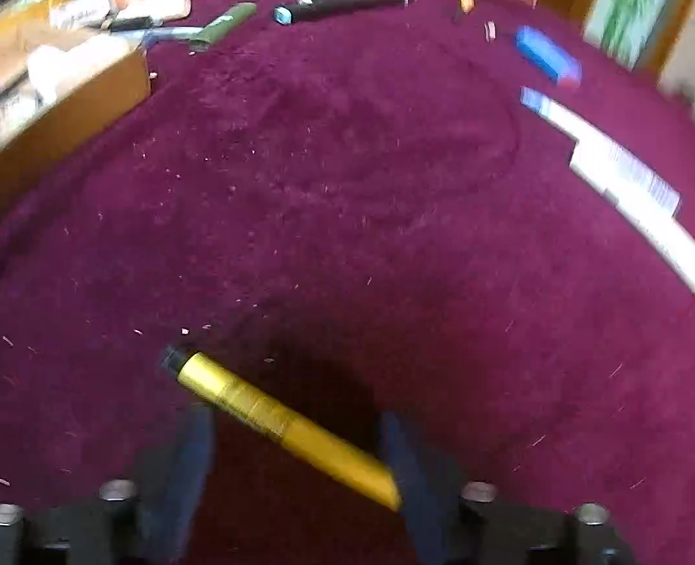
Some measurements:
Q: How much farther off is point x=496, y=184 than point x=110, y=293 in cm?
A: approximately 6.7 centimeters
Q: Between point x=373, y=413 and point x=57, y=33, which is nearer the lens?
A: point x=373, y=413
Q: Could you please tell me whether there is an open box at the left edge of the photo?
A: Yes, part of an open brown box is visible at the left edge.
Q: Point x=260, y=27 is how far from the camera in cm?
A: approximately 27.4 centimeters
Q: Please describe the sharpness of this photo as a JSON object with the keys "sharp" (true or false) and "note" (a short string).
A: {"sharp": false, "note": "The image is somewhat blurry overall."}
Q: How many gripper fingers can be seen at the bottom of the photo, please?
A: Two gripper fingers.
Q: Compute the depth difference, point x=22, y=51 minus the yellow pen @ x=282, y=423. (Unit: cm)
A: approximately 12.0 centimeters
